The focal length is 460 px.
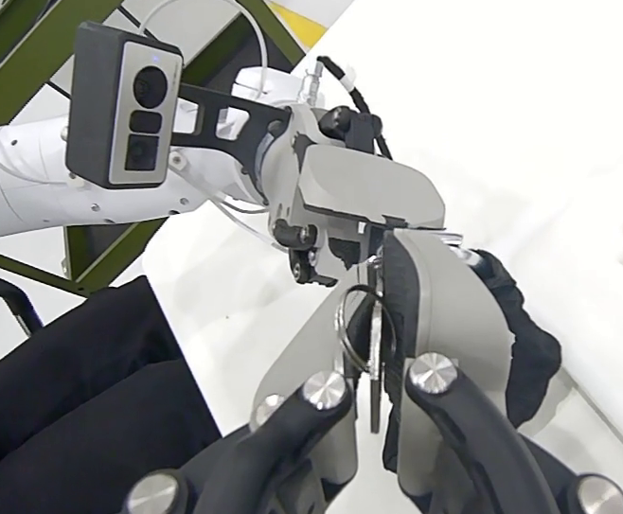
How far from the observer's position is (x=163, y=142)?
23.6cm

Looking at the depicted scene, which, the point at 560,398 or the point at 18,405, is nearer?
the point at 560,398

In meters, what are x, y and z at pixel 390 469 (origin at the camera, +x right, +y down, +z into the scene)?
(0.051, 0.151, 0.311)

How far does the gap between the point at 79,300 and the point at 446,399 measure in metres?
2.146

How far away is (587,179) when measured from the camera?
300mm

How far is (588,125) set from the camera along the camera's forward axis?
0.338 meters

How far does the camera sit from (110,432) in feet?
2.104

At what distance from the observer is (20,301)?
91.4 centimetres

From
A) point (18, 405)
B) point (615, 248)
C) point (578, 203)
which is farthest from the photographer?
point (18, 405)

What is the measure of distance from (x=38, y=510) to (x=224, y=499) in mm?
708

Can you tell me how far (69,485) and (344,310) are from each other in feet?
2.177

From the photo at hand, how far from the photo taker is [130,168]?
0.746ft

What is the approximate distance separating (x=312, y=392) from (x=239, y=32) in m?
1.239

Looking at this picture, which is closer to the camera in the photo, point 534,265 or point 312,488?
point 312,488

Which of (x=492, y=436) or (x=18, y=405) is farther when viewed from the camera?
(x=18, y=405)

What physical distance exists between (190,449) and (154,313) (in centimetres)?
21.7

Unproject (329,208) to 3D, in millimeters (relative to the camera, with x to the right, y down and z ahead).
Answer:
(5, -17, 172)

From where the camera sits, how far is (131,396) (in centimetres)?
66.5

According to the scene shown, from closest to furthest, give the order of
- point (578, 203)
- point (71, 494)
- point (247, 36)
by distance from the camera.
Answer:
point (578, 203) → point (71, 494) → point (247, 36)

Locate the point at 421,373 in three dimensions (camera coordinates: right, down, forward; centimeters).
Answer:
(2.0, 2.2, 8.4)

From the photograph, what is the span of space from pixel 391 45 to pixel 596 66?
23.7 cm

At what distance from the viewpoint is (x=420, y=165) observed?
16.89 inches

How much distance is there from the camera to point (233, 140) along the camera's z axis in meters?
0.283
